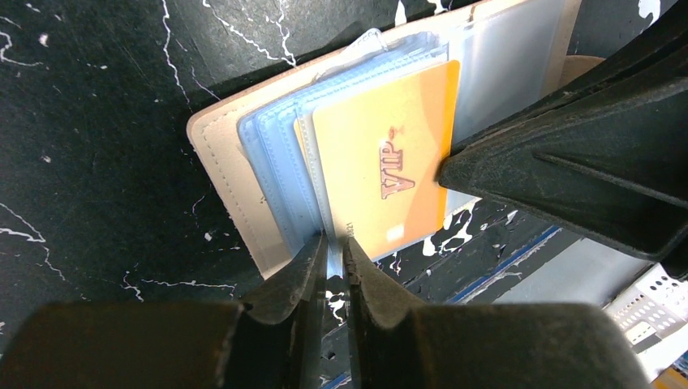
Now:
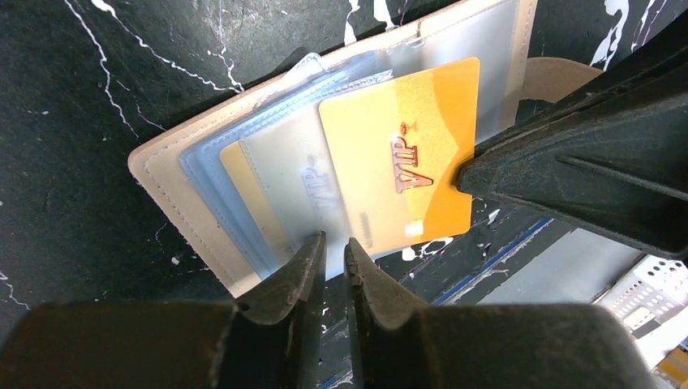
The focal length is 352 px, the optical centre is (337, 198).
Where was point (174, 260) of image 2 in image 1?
[207, 236]
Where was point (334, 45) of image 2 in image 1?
[385, 25]
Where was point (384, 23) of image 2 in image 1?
[433, 6]
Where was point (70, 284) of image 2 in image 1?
[105, 253]
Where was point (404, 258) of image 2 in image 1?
[424, 252]
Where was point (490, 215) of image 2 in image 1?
[508, 215]
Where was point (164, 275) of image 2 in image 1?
[195, 252]
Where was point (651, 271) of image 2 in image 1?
[653, 286]
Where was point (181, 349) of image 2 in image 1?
on the gripper
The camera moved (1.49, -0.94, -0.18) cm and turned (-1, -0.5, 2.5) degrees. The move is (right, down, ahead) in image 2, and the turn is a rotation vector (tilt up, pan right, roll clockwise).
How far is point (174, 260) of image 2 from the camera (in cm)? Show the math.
Same point in image 1: (207, 236)
Lens distortion: small
Corrected for the turn = (207, 236) rotated by (1, 0.5, -2.5) degrees = (212, 235)
Parallax in x = 212 - 174 = 38 px
Pixels from centre = 212 - 337 = -125 px
Depth = (focal length * move right - pixels from centre * move ahead) / parallax = (352 * 1.49 - (-125) * (-0.18)) / 38 = (524.48 - 22.5) / 38 = 501.98 / 38 = 13.2 cm
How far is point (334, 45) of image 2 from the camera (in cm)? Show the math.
Same point in image 1: (385, 25)
Lens distortion: small
Corrected for the turn = (385, 25) rotated by (1, 0.5, -2.5) degrees = (381, 15)
Parallax in x = 381 - 334 = 47 px
Pixels from centre = 381 - 337 = 44 px
Depth = (focal length * move right - pixels from centre * move ahead) / parallax = (352 * 1.49 - 44 * (-0.18)) / 47 = (524.48 - (-7.92)) / 47 = 532.4 / 47 = 11.3 cm
